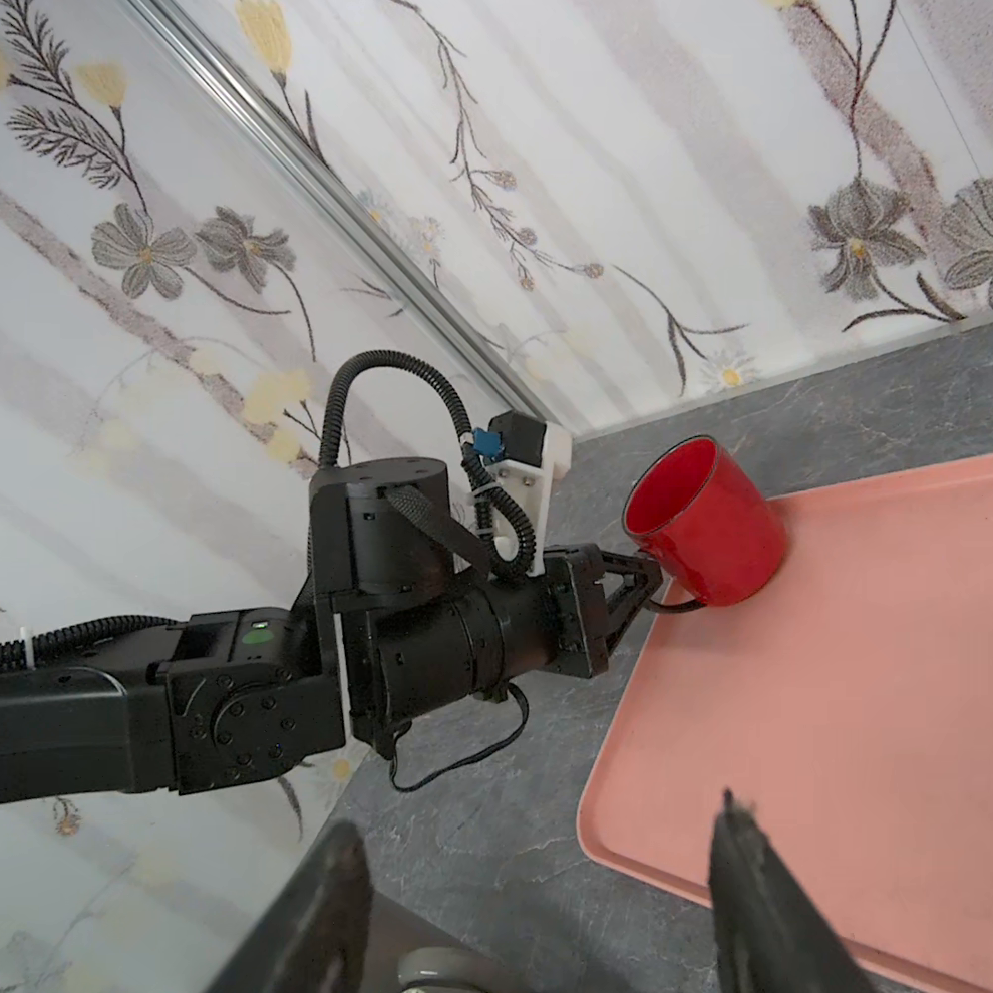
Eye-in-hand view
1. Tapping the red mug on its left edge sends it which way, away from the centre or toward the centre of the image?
away from the centre
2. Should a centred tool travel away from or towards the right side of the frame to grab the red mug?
towards
